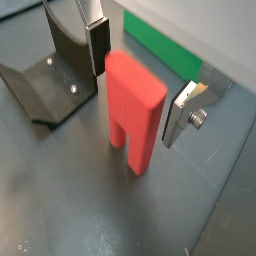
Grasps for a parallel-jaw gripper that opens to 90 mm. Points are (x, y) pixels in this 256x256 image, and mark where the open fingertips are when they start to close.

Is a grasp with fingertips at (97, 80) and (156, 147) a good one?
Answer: Yes

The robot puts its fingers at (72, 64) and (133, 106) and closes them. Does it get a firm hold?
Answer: No

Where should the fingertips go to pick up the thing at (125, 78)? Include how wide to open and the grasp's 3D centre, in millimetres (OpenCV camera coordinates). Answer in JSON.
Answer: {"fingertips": [[96, 84], [168, 132]], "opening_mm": 86, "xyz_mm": [4, -17, 160]}

